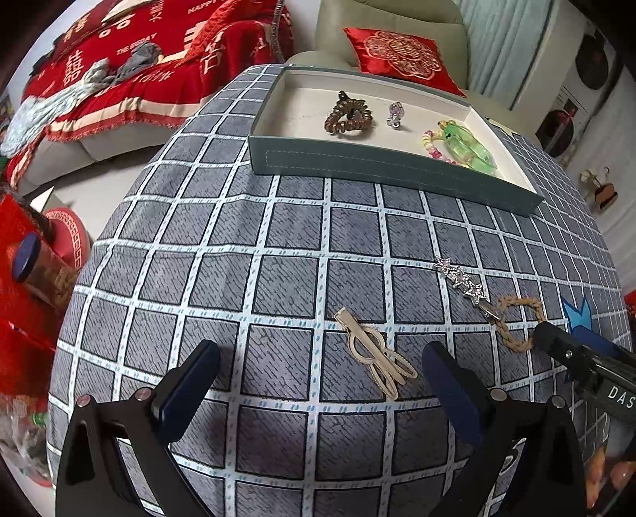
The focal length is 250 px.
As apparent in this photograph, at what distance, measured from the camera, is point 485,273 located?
0.504 ft

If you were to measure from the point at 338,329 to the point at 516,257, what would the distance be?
0.17 metres

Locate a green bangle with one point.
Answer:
(469, 149)

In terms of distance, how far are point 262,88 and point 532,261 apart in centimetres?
37.7

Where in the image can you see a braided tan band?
(517, 324)

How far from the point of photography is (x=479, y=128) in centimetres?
25.9

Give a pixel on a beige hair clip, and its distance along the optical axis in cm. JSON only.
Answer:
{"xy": [376, 354], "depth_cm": 12.1}

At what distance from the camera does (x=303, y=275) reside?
0.14 meters

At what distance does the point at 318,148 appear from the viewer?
6.05 inches

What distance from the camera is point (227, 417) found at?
99 millimetres

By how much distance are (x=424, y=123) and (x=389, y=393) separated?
0.997 ft

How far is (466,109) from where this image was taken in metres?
0.27

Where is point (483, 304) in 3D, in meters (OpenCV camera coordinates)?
(0.108, 0.021, 0.136)

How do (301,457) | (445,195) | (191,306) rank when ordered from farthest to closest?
1. (445,195)
2. (191,306)
3. (301,457)

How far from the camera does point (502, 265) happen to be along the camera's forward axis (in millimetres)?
160

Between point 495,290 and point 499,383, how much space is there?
6.8 cm

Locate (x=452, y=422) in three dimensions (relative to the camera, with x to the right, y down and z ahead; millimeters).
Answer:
(50, 57, 70)

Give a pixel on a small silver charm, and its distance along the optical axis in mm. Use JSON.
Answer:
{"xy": [394, 115], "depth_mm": 212}

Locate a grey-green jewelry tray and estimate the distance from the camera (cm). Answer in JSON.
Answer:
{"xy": [358, 163], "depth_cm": 16.5}

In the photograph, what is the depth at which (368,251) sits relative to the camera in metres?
0.15

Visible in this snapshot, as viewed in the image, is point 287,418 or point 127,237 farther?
point 127,237

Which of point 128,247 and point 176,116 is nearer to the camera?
point 128,247

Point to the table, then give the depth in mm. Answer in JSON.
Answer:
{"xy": [199, 278], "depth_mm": 133}
